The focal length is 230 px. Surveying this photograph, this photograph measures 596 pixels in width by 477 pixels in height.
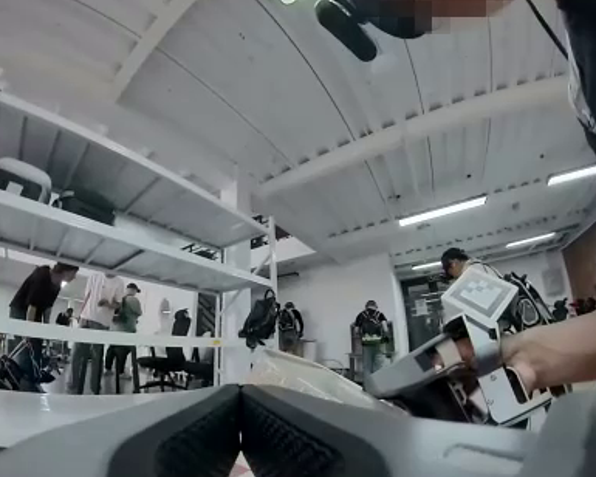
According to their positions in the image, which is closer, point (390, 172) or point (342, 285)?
point (390, 172)

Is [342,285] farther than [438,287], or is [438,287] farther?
[438,287]

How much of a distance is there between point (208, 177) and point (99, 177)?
147.1 centimetres

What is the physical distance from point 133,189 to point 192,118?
3.943ft

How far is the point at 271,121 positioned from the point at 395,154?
152.0 cm

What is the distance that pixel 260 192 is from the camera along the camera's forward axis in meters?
3.05

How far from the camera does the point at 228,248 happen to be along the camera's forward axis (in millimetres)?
2276

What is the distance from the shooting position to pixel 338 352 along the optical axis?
4.86 m

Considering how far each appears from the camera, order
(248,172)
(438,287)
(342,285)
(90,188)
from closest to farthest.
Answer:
(90,188) → (248,172) → (342,285) → (438,287)

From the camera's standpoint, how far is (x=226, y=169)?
2.58 m

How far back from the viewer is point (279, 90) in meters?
1.97

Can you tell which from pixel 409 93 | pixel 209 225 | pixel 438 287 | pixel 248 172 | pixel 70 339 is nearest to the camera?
pixel 70 339

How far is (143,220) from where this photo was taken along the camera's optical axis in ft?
5.09

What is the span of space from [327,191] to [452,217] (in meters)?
2.70

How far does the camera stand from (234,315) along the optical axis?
1.99 metres

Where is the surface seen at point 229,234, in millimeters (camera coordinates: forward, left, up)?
(1974, 587, 42)

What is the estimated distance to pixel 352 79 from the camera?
1.95 meters

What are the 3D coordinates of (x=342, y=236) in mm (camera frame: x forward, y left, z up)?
(4701, -882, 51)

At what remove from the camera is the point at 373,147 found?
2.46 m

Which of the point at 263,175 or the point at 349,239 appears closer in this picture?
the point at 263,175

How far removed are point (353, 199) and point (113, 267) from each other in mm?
3277

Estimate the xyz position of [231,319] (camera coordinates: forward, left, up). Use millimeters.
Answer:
(1973, 591, -743)

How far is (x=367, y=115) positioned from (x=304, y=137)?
2.239ft
